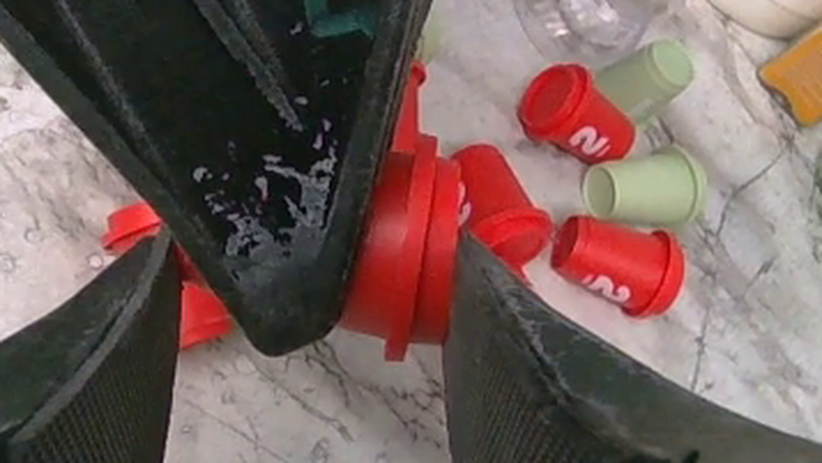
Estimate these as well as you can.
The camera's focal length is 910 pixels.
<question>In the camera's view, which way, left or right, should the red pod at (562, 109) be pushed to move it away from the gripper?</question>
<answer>Right</answer>
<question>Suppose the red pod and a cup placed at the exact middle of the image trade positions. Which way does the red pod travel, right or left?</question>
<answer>Left</answer>
